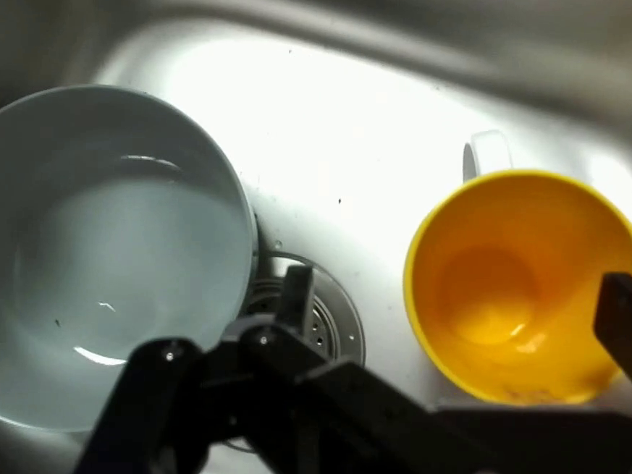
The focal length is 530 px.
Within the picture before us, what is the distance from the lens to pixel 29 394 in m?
0.29

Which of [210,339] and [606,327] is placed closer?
[606,327]

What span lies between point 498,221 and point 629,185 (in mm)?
106

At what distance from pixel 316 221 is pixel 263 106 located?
3.33 inches

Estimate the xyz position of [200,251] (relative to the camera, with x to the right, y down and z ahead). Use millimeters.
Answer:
(-72, 9, 338)

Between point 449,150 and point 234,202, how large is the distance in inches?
5.40

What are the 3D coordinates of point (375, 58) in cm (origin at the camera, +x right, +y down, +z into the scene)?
(3.9, -11.6, 34.1)

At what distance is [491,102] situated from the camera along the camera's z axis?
32.6 cm

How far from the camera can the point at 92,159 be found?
0.34m

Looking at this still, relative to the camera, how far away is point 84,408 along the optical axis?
28.1cm

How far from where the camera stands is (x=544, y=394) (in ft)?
0.72

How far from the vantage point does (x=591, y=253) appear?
232 mm

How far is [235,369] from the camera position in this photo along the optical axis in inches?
4.49

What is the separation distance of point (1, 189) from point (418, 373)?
268mm

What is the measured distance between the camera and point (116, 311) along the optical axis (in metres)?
0.34

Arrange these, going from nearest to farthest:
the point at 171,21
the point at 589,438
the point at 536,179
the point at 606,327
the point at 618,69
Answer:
the point at 589,438, the point at 606,327, the point at 536,179, the point at 618,69, the point at 171,21

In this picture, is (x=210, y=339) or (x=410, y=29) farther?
(x=410, y=29)

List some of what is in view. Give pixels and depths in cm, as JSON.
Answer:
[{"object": "yellow mug", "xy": [499, 286], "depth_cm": 31.0}, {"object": "grey bowl", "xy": [80, 258], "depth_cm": 34.6}]
